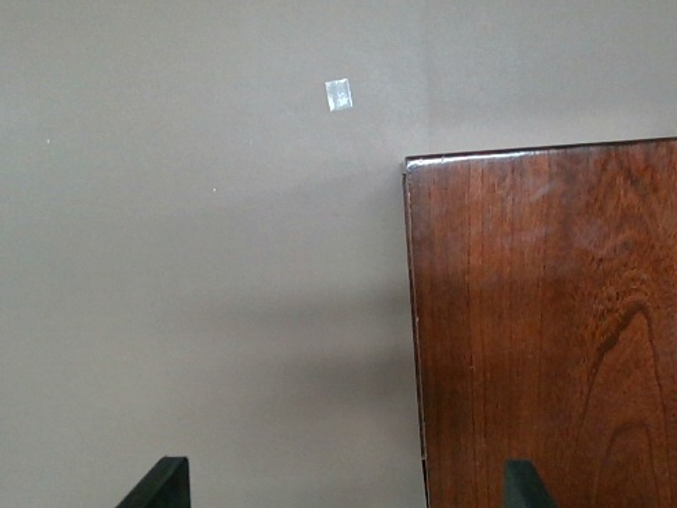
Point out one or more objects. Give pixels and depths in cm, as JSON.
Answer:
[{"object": "box", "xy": [597, 346], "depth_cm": 36.2}]

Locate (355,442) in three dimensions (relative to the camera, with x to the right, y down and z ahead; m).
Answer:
(0.020, 0.218, 0.611)

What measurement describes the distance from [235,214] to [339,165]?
12.3 cm

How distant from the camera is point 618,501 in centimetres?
37.7

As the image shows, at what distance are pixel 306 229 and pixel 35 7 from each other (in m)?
0.352

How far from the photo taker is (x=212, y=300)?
601 mm

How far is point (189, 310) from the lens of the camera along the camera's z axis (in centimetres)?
60.5

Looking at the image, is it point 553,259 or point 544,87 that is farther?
point 544,87

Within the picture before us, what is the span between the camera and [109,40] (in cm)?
56.9

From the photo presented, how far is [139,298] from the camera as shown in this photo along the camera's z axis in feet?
1.994

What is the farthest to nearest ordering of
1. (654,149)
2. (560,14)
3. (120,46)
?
1. (120,46)
2. (560,14)
3. (654,149)

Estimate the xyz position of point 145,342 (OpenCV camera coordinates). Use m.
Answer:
(-0.216, 0.099, 0.615)

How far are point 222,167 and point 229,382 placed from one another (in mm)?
240

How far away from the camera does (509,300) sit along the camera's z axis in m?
0.363

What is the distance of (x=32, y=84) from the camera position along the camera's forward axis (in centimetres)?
58.3

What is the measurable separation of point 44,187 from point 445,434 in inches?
19.37

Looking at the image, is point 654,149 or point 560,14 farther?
point 560,14

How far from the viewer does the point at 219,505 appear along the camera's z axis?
0.637 metres
